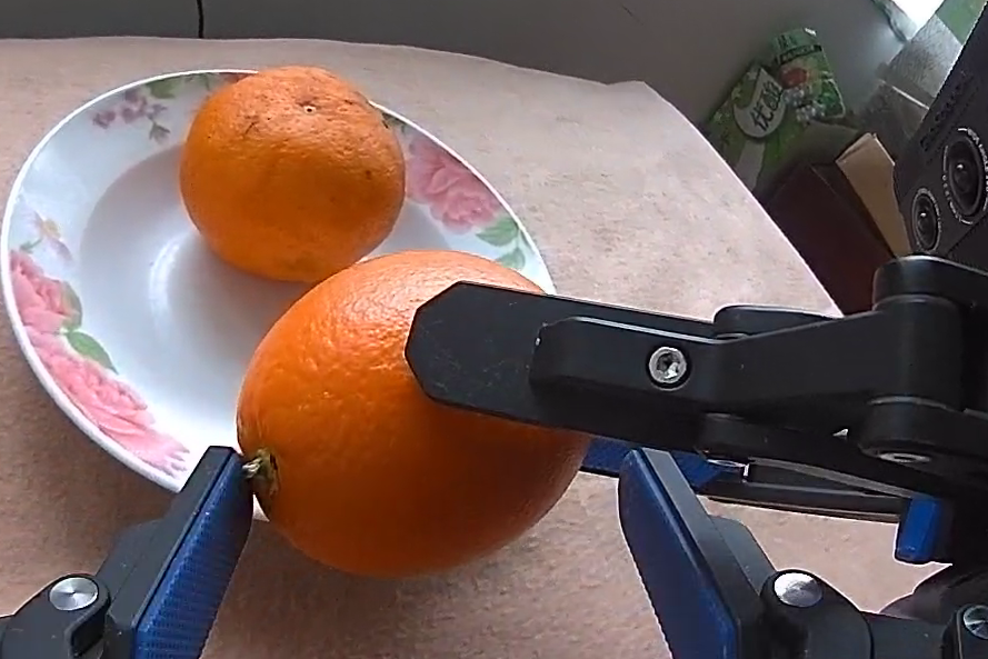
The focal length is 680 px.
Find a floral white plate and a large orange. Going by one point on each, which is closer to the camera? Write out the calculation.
Floral white plate: pixel (131, 323), depth ≈ 18.5 cm
Large orange: pixel (379, 479), depth ≈ 10.2 cm
Depths: 10.2 < 18.5
Answer: large orange
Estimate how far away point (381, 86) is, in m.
0.34
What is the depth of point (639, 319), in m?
0.09
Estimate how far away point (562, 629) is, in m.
0.18
